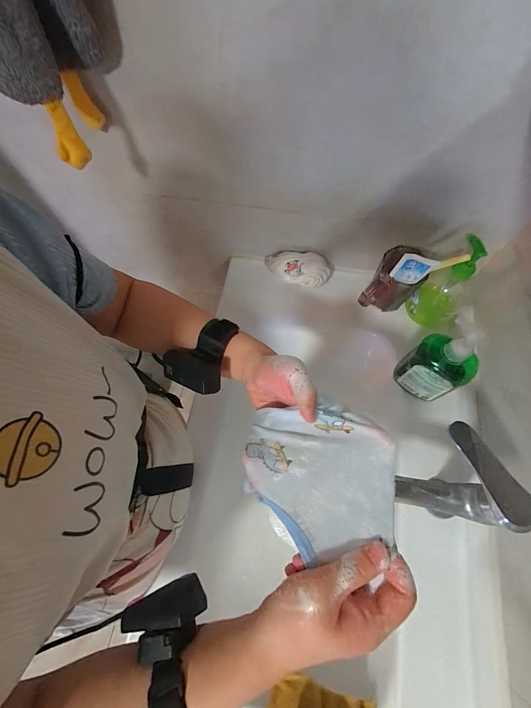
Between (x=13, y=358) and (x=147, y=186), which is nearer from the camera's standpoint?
(x=13, y=358)

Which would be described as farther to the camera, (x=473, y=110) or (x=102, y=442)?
(x=473, y=110)

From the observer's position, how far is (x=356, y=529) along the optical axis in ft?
0.776

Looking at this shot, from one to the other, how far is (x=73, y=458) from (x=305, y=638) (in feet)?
0.697

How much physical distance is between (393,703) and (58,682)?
1.321 feet

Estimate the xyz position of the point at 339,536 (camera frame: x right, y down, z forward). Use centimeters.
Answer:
(6.0, 14.8, 23.8)

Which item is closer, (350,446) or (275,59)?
(350,446)

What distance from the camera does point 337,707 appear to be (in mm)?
374

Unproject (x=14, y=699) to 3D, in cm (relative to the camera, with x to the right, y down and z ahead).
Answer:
(-20.6, 28.5, 24.0)

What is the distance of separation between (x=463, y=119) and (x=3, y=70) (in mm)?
482

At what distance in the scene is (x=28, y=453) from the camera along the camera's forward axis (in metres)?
0.196

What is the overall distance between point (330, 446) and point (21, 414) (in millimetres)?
238

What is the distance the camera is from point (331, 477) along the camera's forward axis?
25.6 centimetres

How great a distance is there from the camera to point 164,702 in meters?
0.211

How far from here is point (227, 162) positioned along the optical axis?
438mm

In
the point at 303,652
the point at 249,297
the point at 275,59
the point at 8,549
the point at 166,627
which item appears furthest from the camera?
the point at 249,297

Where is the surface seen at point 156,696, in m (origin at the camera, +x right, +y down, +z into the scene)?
(-0.080, 0.250, 0.213)

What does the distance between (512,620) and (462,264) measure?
480mm

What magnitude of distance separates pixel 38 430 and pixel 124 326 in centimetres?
18.8

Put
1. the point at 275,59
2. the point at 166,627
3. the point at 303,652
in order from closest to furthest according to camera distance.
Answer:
the point at 303,652, the point at 166,627, the point at 275,59

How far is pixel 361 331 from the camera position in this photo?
1.898ft

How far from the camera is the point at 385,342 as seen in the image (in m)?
0.568

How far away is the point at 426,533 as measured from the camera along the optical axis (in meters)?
0.442
